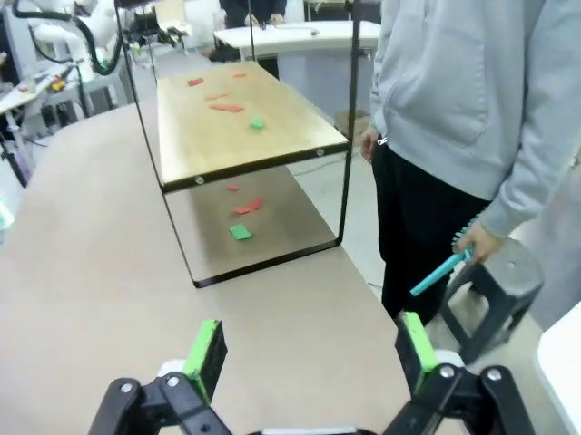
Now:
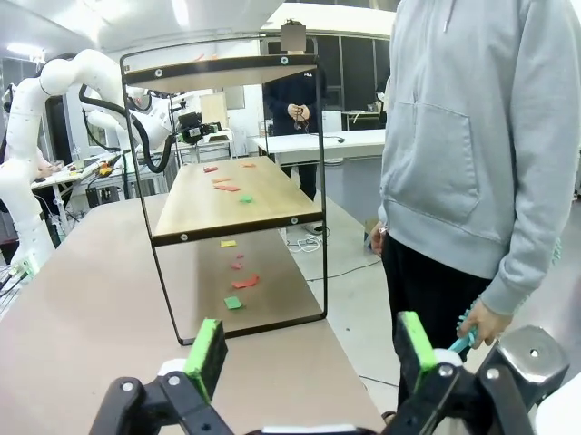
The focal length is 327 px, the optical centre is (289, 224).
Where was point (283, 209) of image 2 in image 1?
[304, 137]
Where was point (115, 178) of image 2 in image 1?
[70, 92]
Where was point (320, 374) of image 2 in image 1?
[348, 308]
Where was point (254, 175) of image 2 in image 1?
[250, 88]
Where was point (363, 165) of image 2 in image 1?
[329, 55]
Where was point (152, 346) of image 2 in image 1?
[165, 295]
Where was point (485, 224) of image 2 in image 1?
[489, 149]
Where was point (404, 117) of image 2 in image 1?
[411, 30]
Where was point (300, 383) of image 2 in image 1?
[331, 320]
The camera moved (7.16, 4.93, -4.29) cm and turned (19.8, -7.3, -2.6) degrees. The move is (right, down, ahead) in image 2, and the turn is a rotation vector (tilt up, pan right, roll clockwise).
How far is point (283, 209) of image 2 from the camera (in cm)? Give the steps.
Same point in image 1: (304, 137)
Lens distortion: small
With the camera's turn undone = (304, 137) rotated by (-19.8, 7.3, 2.6) degrees = (347, 253)
Parallax in x = 347 - 283 = 64 px
Pixels from centre = 347 - 289 = 58 px
Depth = (focal length · move right - pixels from centre · move ahead) / parallax = (327 · 7.16 - 58 · (-4.29)) / 64 = (2341.32 - (-248.82)) / 64 = 2590.14 / 64 = 40.5 cm
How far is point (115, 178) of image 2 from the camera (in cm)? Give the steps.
Same point in image 1: (70, 92)
Lens distortion: too large to triangulate
Depth by eye ≈ 214.6 cm
